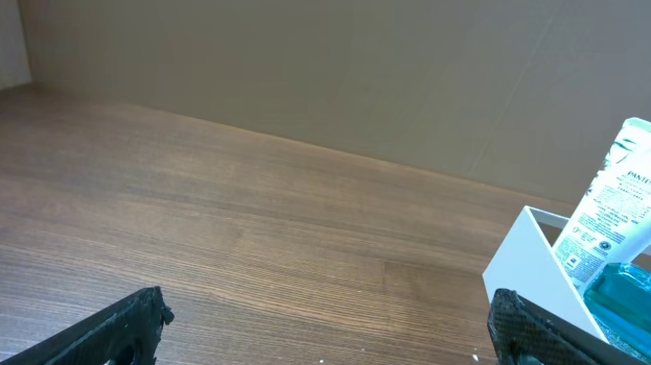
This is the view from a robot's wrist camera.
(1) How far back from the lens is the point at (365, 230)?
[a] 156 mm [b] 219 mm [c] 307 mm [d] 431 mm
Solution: d
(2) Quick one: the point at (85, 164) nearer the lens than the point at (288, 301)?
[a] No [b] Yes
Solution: a
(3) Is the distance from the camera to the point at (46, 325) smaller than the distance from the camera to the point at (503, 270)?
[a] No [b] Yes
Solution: b
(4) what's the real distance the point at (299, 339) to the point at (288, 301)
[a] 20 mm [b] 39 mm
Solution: b
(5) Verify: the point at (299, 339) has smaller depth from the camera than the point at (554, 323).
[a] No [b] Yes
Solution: a
